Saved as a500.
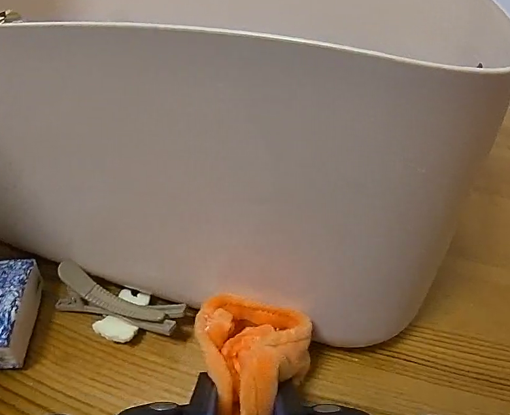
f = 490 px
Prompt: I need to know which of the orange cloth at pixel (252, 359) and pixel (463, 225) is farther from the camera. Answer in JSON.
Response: {"value": "pixel (463, 225)"}

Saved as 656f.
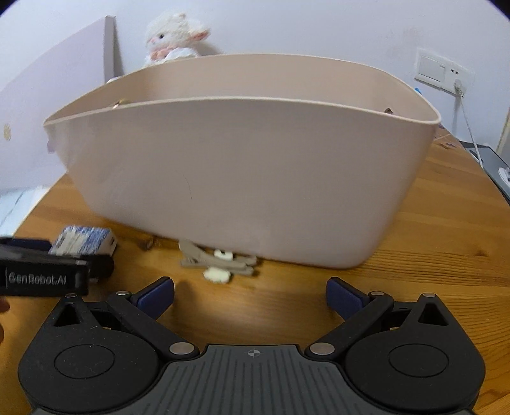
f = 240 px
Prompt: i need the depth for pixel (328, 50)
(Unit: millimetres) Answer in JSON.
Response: {"value_mm": 422}

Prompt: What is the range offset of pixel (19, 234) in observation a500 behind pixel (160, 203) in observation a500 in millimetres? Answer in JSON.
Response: {"value_mm": 47}

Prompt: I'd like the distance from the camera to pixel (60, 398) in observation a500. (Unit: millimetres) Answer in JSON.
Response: {"value_mm": 158}

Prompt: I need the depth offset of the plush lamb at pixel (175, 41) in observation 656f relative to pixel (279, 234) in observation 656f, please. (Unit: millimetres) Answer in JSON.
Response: {"value_mm": 229}

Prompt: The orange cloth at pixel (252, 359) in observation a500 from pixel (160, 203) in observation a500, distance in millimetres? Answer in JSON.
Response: {"value_mm": 58}

